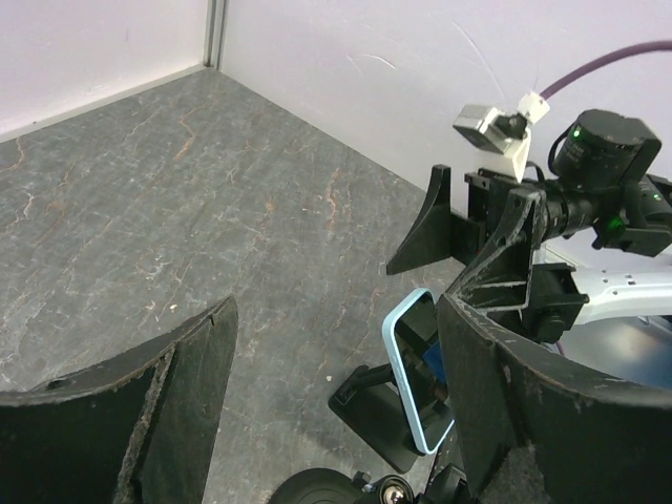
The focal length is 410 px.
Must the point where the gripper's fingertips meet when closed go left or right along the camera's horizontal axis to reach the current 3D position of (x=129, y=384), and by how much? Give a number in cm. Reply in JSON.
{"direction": "left", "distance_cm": 3.7}

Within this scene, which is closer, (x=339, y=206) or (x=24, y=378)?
(x=24, y=378)

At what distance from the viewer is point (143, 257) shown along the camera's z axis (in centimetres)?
51.7

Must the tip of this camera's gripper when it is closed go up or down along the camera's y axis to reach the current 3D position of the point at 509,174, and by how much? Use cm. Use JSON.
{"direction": "up", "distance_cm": 8.7}

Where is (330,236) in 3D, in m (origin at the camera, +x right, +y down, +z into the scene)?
(-0.019, -0.026, 0.649)

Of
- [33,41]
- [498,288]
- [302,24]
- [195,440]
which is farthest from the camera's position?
[302,24]

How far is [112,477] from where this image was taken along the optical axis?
0.226 feet

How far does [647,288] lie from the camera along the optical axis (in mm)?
494

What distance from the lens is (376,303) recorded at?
23.22 inches

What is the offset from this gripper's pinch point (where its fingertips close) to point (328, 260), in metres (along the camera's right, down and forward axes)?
(-0.019, -0.007, 0.464)

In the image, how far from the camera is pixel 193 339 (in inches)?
4.14

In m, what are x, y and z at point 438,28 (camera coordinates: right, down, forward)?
(0.163, -0.380, 0.690)

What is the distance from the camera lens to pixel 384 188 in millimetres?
782

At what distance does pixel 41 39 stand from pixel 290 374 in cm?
58.0

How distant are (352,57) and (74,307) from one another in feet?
2.06

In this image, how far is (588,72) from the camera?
635 millimetres

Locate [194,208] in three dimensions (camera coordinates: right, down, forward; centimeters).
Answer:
(-21.4, -6.5, 59.7)

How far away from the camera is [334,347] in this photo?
52.1 centimetres

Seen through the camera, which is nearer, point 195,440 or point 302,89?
point 195,440

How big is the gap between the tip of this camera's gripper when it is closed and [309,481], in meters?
0.32

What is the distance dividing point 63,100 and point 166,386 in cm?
74.3

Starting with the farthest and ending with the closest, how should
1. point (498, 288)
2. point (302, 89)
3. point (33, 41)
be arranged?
point (302, 89) > point (33, 41) > point (498, 288)

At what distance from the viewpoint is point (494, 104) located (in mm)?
716

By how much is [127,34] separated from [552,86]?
2.348 feet

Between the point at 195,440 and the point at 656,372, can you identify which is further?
the point at 656,372

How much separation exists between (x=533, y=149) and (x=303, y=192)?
0.41 meters

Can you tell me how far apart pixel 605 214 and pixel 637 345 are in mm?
469
